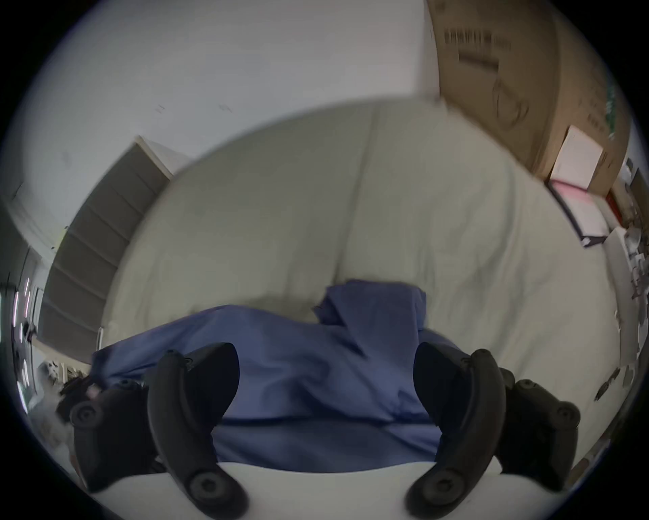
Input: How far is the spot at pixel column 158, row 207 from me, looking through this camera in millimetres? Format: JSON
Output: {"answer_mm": 566}
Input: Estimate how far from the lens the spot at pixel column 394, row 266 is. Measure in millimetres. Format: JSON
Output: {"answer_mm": 202}
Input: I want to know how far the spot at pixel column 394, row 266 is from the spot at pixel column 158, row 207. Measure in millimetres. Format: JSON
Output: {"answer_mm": 860}
